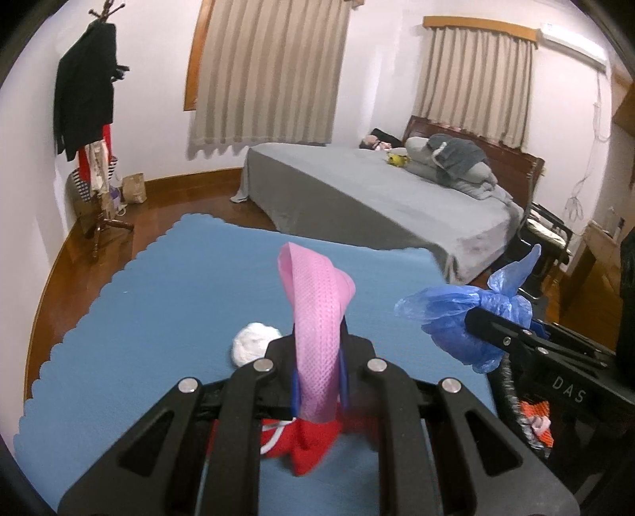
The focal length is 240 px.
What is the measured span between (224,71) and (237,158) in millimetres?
933

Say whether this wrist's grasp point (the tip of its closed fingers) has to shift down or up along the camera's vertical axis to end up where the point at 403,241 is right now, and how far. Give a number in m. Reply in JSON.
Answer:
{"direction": "up", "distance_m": 0.102}

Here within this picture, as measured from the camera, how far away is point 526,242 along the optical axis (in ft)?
4.157

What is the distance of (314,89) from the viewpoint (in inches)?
86.30

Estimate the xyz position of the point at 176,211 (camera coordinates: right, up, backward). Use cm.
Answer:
(-116.5, 39.3, -170.9)

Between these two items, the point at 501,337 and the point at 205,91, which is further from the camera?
the point at 205,91

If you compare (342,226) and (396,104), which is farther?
(396,104)

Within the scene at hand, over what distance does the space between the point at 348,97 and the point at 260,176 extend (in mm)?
1809

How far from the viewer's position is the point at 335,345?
0.090 m

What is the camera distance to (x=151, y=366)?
214mm

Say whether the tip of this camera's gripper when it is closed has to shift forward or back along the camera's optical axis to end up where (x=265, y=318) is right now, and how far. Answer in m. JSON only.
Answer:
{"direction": "forward", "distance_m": 0.182}

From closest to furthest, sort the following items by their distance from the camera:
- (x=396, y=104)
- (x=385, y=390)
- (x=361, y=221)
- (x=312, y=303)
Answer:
(x=385, y=390) < (x=312, y=303) < (x=361, y=221) < (x=396, y=104)

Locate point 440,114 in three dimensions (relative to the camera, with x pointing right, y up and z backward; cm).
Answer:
(145.3, 174.5, -229.0)

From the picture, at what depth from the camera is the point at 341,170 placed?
4.299 ft

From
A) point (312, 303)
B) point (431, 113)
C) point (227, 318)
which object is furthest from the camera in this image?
point (431, 113)

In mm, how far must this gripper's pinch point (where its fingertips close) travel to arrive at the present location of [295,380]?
57

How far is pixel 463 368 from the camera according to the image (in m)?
0.271

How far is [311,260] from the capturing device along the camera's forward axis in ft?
0.377

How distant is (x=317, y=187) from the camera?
3.952 feet

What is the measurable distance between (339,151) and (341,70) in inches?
49.67

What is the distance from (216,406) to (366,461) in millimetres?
198

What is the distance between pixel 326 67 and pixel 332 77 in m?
0.154

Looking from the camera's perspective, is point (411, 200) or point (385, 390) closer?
point (385, 390)

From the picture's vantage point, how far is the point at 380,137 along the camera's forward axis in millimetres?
2984

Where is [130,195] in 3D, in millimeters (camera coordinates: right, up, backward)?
(-1688, 581, -1636)

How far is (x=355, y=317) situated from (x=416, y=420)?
0.952 feet

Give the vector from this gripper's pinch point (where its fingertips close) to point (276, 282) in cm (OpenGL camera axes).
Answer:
(-6.7, -0.1, -24.7)
